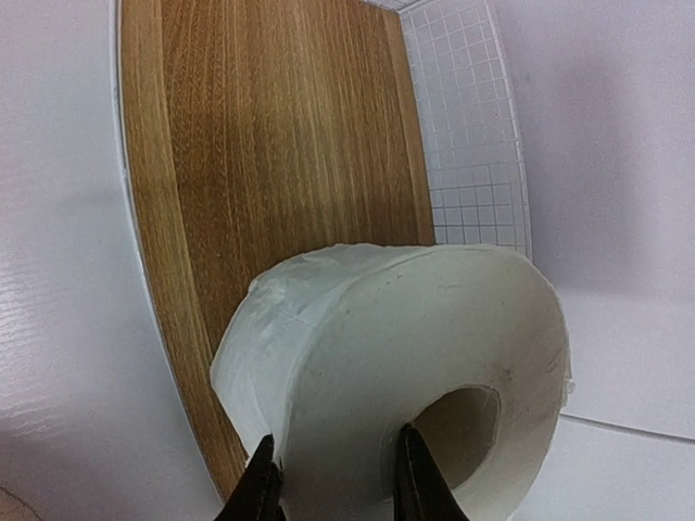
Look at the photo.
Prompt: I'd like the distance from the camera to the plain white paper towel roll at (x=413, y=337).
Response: 8.2 cm

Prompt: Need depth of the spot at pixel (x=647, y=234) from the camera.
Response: 31.6 cm

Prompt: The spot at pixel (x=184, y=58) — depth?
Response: 14.4 cm

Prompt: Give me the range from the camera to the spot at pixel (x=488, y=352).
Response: 9.0 cm

